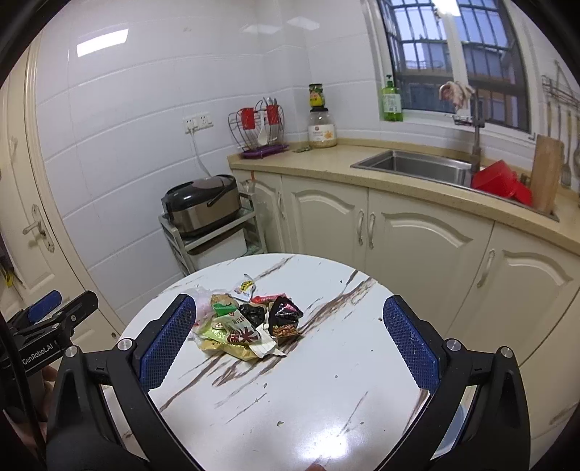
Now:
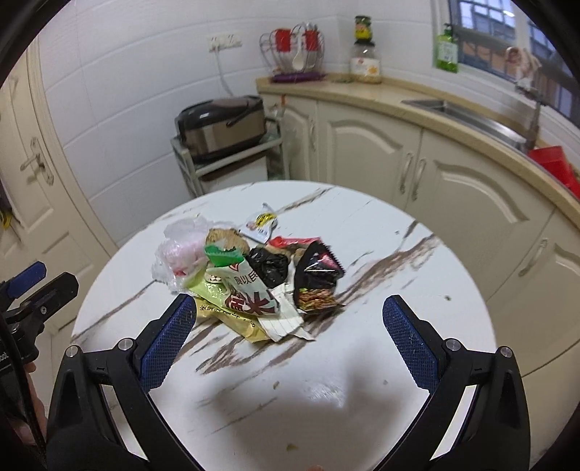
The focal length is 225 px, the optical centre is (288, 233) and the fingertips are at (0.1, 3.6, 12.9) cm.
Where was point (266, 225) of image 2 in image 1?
[248, 289]
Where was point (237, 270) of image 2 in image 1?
[233, 315]
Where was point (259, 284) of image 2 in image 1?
[247, 323]
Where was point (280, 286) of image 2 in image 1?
[260, 325]
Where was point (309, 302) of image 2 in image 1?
[279, 332]
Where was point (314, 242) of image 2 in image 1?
[279, 296]
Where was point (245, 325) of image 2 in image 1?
[241, 350]
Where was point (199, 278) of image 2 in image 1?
[208, 326]
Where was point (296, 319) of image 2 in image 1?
[272, 343]
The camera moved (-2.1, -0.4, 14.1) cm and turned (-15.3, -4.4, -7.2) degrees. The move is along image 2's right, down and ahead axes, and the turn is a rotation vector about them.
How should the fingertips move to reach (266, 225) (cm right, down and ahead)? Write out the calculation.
In image 1: (248, 289)
Lens distortion: small
Without the rotation = (248, 289) rotated by (15.3, 4.4, 7.2) degrees = (264, 224)
Parallax in x = 264 - 266 = -2 px, too small to triangulate
Depth by eye ≈ 30.4 cm
Right of the camera = (x - centre x) · depth / focal length = (266 - 288) · 30.4 / 225 = -3.0 cm
Down from the camera = (y - centre y) · depth / focal length = (225 - 233) · 30.4 / 225 = -1.1 cm
Offset = (right, down, depth) - fingertips = (-3.0, -1.1, 30.4) - (0.1, 3.6, 12.9) = (-3.1, -4.7, 17.5) cm
Between the fingers? no
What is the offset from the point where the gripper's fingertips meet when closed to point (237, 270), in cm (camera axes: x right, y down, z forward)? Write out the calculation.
In image 1: (233, 315)
Lens distortion: too large to triangulate
Depth by eye ≈ 16.3 cm
Right of the camera = (x - centre x) · depth / focal length = (237 - 288) · 16.3 / 225 = -3.7 cm
Down from the camera = (y - centre y) · depth / focal length = (270 - 233) · 16.3 / 225 = 2.7 cm
Offset = (right, down, depth) - fingertips = (-3.7, 2.7, 16.3) - (0.1, 3.6, 12.9) = (-3.8, -0.9, 3.4) cm
Between the fingers? no
